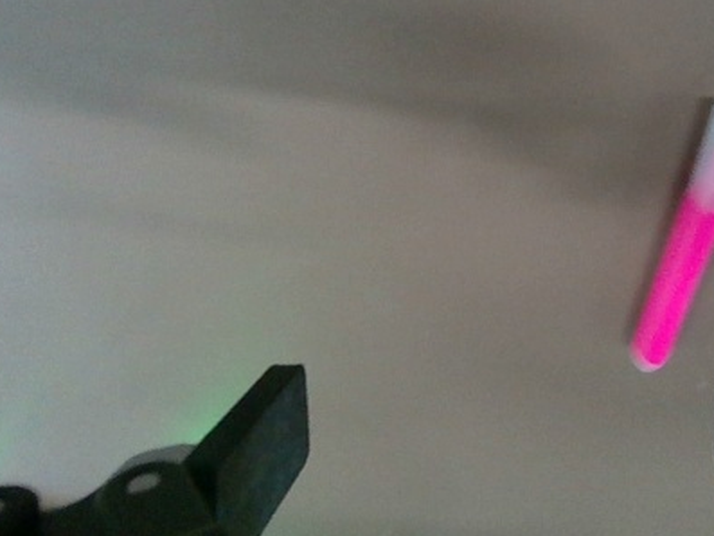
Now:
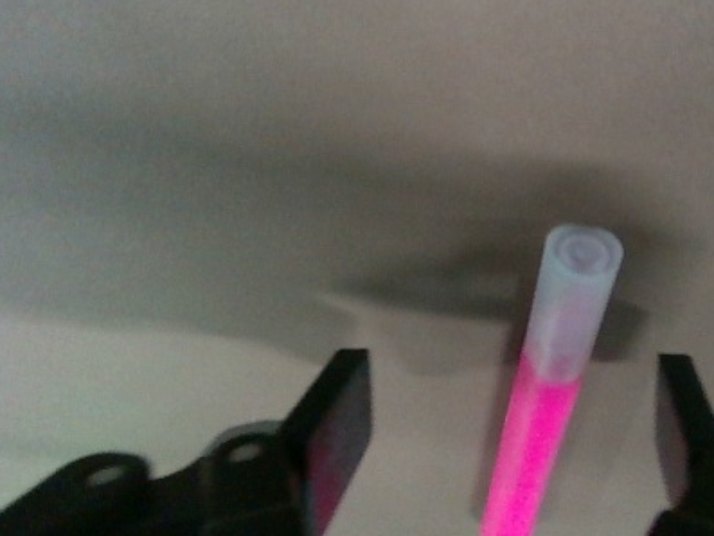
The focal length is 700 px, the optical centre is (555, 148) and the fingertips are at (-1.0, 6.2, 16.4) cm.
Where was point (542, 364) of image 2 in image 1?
[702, 196]
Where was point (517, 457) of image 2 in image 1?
[674, 271]
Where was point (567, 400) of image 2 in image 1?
out of view
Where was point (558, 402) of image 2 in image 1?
[712, 225]
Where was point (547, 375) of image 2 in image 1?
[706, 205]
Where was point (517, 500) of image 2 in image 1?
[670, 306]
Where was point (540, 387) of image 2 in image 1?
[699, 214]
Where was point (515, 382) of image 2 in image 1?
[678, 210]
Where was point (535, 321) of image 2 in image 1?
[700, 164]
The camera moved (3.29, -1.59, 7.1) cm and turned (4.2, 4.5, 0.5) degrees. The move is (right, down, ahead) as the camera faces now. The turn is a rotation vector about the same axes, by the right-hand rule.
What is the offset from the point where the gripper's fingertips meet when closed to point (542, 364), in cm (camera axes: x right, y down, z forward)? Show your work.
Same point in image 1: (702, 196)
Lens distortion: small
Corrected for the turn = (702, 196) rotated by (-4.2, -4.5, -0.5) degrees = (647, 246)
Shift in y = 246 − 364 = -118 px
Pixels from centre = 246 − 148 = 98 px
Depth = (focal length × move down − pixels from centre × move ahead) ÷ shift = (700 × (-1.59) − 98 × 7.1) ÷ (-118) = (-1113 − 695.8) ÷ (-118) = -1808.8 ÷ (-118) = 15.3 cm
Right of the camera = (x − centre x) × depth ÷ focal length = (542 − 555) × 15.3 ÷ 700 = -0.3 cm
Down from the camera = (y − centre y) × depth ÷ focal length = (364 − 148) × 15.3 ÷ 700 = 4.7 cm
Offset = (right, down, depth) − fingertips = (-0.3, 4.7, 15.3) − (-1.0, 6.2, 16.4) = (0.7, -1.5, -1.1) cm
Between the fingers? maybe
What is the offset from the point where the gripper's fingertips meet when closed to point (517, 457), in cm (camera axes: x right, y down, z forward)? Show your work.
Same point in image 1: (674, 271)
Lens distortion: small
Corrected for the turn = (674, 271) rotated by (-4.2, -4.5, -0.5) degrees = (621, 322)
Shift in y = 322 − 457 = -135 px
Pixels from centre = 322 − 148 = 174 px
Depth = (focal length × move down − pixels from centre × move ahead) ÷ shift = (700 × (-1.59) − 174 × 7.1) ÷ (-135) = (-1113 − 1235.4) ÷ (-135) = -2348.4 ÷ (-135) = 17.4 cm
Right of the camera = (x − centre x) × depth ÷ focal length = (517 − 555) × 17.4 ÷ 700 = -0.9 cm
Down from the camera = (y − centre y) × depth ÷ focal length = (457 − 148) × 17.4 ÷ 700 = 7.7 cm
Offset = (right, down, depth) − fingertips = (-0.9, 7.7, 17.4) − (-1.0, 6.2, 16.4) = (0.1, 1.5, 1.0) cm
Between the fingers? maybe
